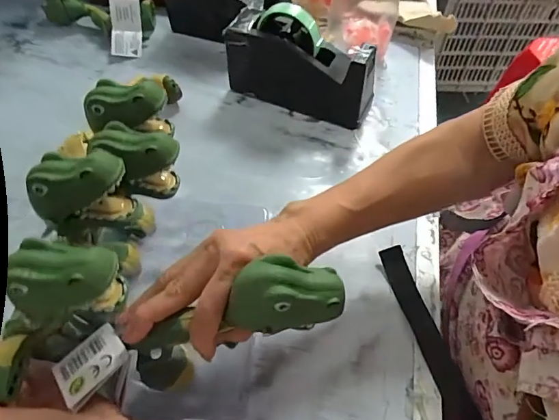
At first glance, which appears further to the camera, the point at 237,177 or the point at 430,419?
the point at 237,177

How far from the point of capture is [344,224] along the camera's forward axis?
0.35m

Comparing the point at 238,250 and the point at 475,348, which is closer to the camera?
the point at 238,250

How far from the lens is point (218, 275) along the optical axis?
11.56 inches

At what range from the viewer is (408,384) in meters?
0.38

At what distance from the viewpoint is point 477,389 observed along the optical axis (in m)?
0.36

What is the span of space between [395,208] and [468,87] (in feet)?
4.93

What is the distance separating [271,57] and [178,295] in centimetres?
37.0

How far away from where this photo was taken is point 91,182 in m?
0.28

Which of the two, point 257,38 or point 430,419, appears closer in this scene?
point 430,419

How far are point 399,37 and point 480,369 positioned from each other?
58.2 cm

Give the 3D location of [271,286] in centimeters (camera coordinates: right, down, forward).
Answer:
(-0.5, 4.6, 25.3)

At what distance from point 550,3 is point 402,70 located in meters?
1.11

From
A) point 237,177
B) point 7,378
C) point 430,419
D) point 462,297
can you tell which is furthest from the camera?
point 237,177

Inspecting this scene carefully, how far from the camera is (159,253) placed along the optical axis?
1.493ft

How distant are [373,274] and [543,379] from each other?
0.738 ft

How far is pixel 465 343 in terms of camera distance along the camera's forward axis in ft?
1.29

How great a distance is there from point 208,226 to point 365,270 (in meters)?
0.19

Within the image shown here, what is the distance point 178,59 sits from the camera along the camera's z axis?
0.69 m

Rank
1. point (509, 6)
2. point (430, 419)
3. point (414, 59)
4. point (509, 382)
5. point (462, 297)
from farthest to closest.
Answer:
point (509, 6), point (414, 59), point (462, 297), point (430, 419), point (509, 382)

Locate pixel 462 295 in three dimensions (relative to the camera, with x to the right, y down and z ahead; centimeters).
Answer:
(18.9, 8.9, 43.4)

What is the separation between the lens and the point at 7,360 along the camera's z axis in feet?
0.94

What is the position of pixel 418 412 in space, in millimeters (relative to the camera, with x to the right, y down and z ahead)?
(122, 178, 369)
